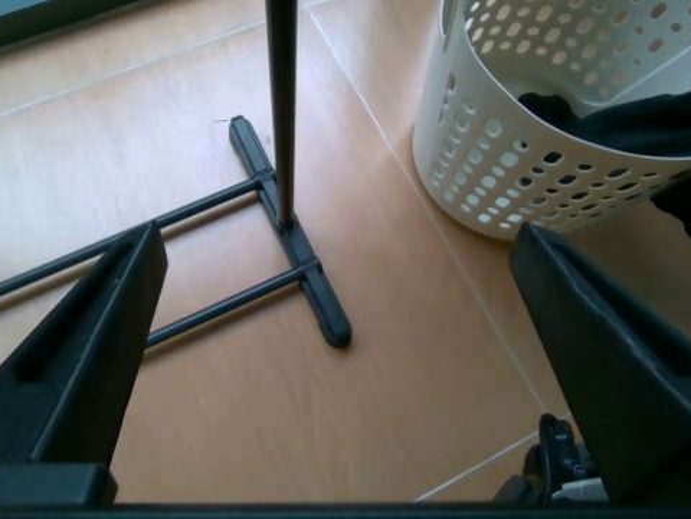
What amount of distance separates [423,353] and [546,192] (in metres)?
0.300

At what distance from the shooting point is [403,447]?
69.7 centimetres

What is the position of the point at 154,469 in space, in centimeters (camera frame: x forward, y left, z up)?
(65.1, 27.5, -30.2)

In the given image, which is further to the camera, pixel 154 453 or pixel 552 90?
pixel 552 90

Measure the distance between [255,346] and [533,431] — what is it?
0.435m

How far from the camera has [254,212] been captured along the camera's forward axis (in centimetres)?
79.1

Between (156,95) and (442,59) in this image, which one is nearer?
(442,59)

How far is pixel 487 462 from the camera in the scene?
2.297 ft

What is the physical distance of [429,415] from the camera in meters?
0.717

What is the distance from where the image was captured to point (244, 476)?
26.01 inches

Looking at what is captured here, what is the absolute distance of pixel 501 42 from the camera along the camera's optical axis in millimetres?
786

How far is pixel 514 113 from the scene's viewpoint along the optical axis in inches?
20.53

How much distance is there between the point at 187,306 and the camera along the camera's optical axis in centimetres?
73.4

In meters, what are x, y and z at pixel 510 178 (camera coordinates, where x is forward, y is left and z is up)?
(0.611, -0.206, 0.103)

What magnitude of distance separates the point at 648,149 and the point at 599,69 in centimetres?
29.7

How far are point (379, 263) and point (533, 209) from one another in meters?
0.254

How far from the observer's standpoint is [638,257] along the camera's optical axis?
2.787 feet

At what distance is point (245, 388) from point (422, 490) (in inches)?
11.60

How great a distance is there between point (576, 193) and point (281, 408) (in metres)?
0.498

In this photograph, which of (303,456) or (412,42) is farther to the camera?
(412,42)

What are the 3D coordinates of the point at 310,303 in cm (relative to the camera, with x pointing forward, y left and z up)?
(74.6, 5.8, -7.0)
